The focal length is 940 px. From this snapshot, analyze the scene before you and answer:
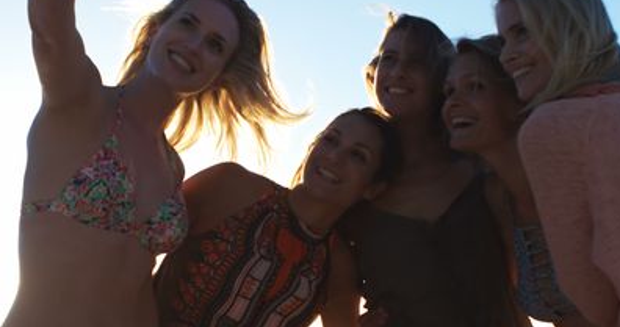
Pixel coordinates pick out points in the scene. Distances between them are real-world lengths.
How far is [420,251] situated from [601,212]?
170 centimetres

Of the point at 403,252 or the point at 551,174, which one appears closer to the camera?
the point at 551,174

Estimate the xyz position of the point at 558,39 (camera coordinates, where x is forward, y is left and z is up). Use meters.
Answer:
(3.33, -0.85, 0.43)

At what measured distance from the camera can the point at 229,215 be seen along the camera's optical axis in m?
4.77

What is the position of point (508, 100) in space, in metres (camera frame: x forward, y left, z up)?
(4.41, -0.91, 0.29)

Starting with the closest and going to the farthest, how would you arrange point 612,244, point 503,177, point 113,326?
point 612,244 < point 113,326 < point 503,177

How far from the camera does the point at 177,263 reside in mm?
4696

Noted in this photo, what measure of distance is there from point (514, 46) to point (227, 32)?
1.50m

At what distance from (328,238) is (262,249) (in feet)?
1.16

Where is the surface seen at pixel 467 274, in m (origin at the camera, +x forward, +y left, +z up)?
(4.39, -0.73, -0.51)

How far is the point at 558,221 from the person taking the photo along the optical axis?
9.50ft

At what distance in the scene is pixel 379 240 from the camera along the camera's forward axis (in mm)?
4533

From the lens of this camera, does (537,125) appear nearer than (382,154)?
Yes

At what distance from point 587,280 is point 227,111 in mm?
2570

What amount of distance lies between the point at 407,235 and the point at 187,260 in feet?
3.62

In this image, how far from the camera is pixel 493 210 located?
4.52m

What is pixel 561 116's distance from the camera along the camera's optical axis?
9.20 feet

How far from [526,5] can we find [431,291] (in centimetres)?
151

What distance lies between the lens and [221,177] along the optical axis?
16.1 ft

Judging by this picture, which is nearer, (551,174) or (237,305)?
(551,174)

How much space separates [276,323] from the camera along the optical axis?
185 inches

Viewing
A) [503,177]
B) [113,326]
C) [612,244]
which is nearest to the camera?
[612,244]

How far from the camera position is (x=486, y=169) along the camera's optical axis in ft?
15.2
